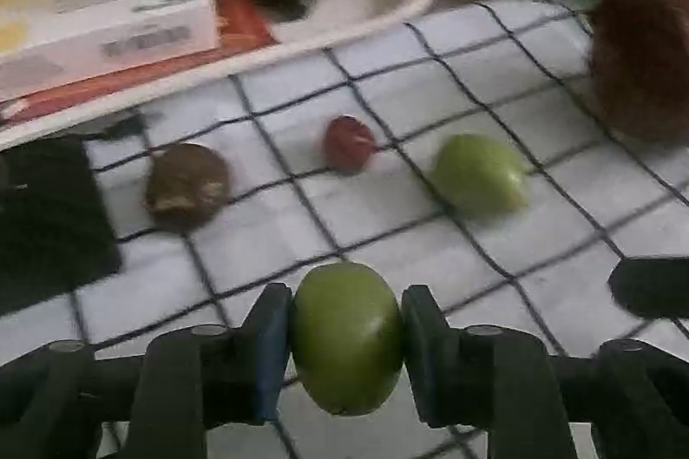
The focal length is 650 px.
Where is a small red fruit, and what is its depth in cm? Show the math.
Position in the image: (350, 144)
Endpoints: (324, 167), (366, 125)
Apparent size = √((366 - 324)² + (167 - 125)²) = 59 px
Actual size ≈ 2.3 cm
Depth = focal length · actual size / apparent size = 650 · 2.3 / 59 = 25.3 cm
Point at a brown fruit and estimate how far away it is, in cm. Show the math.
Position in the image: (187, 185)
Endpoints: (182, 235), (195, 144)
Apparent size = √((195 - 182)² + (235 - 144)²) = 92 px
Actual size ≈ 3.3 cm
Depth = focal length · actual size / apparent size = 650 · 3.3 / 92 = 23.3 cm
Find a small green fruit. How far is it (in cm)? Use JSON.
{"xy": [347, 339], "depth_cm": 13.3}
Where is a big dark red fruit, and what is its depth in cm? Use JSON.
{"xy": [671, 62], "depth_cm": 22.7}
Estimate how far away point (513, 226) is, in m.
0.235
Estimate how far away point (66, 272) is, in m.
0.208
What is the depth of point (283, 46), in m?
0.280
